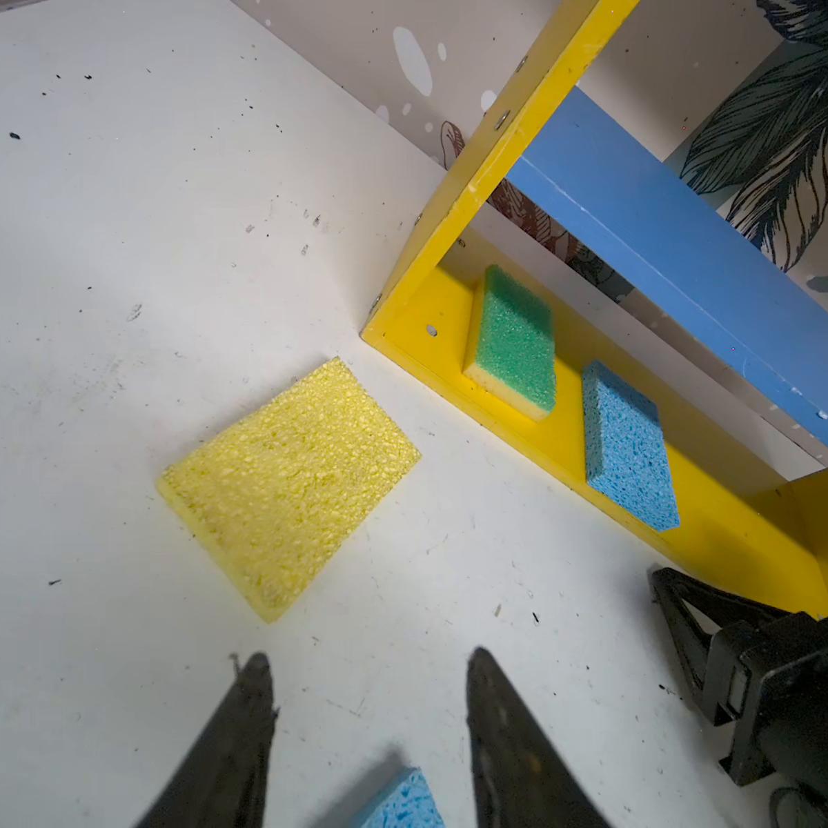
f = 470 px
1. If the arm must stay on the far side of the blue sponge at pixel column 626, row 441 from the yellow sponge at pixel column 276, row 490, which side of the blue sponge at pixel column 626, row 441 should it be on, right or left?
right
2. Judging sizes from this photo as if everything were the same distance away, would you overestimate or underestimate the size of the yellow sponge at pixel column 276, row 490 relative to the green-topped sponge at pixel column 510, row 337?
overestimate
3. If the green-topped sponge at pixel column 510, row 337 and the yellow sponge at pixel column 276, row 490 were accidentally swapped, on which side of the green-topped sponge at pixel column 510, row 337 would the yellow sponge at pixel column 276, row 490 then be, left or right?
right
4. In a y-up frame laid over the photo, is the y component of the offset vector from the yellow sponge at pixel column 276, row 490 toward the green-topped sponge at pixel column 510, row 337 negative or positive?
positive
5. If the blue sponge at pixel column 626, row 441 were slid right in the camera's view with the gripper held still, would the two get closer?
no
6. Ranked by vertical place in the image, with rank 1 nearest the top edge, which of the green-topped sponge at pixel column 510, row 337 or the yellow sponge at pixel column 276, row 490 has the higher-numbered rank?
the yellow sponge
